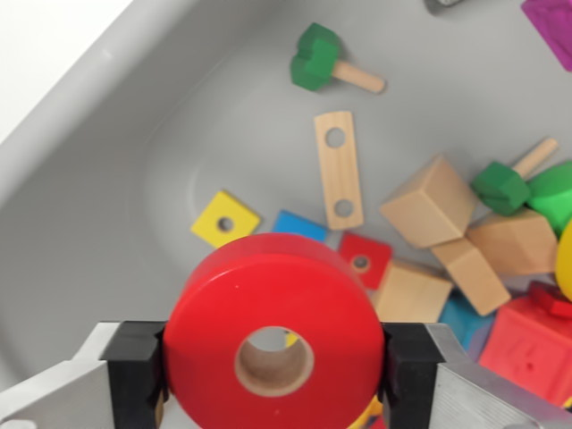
Question: Compare the spot at pixel 288,370 with the spot at pixel 116,51: which one is closer to the camera?
Answer: I'd say the spot at pixel 288,370.

Question: Between the spot at pixel 103,401 and the spot at pixel 517,248, how much farther out is the latter? Roughly is fine.
Answer: The gap is 9 inches.

Question: Camera-to-spot at pixel 344,376 range? Roughly is fine.
Answer: I'd estimate 4 inches.

